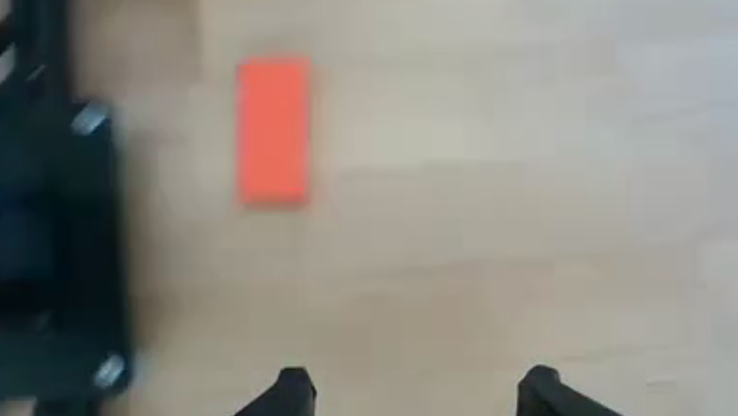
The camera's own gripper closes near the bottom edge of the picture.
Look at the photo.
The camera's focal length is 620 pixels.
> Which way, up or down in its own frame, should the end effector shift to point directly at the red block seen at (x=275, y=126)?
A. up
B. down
A
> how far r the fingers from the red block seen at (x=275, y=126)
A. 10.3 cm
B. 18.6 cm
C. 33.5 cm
B
